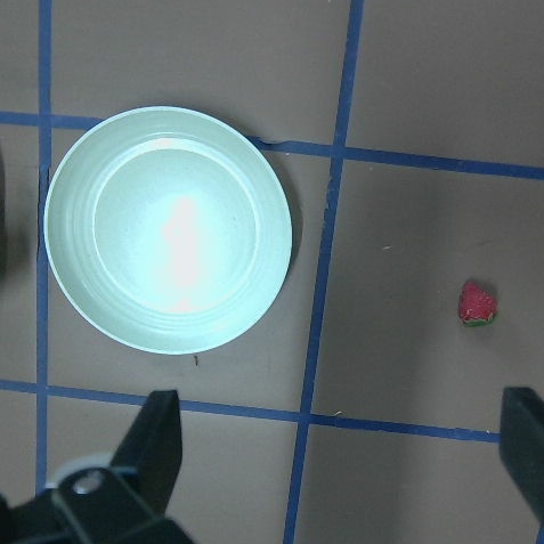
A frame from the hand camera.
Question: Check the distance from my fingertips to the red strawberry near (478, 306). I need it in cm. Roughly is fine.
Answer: 30 cm

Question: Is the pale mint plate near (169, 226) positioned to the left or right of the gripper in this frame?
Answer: left

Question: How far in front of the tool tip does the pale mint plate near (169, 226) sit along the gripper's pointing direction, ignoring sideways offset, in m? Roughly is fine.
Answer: 0.29 m

